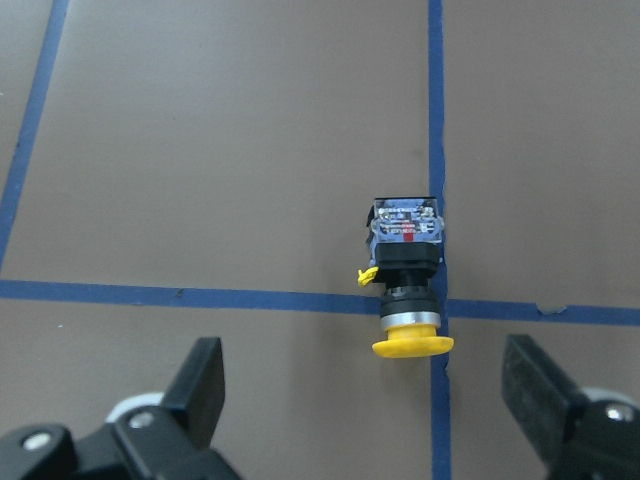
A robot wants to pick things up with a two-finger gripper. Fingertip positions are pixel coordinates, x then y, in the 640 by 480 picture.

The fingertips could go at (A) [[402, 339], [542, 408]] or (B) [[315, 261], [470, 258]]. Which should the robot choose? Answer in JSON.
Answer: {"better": "B", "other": "finger_hits_object"}

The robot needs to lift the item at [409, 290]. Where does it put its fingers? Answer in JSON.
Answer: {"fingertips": [[336, 282], [449, 281]]}

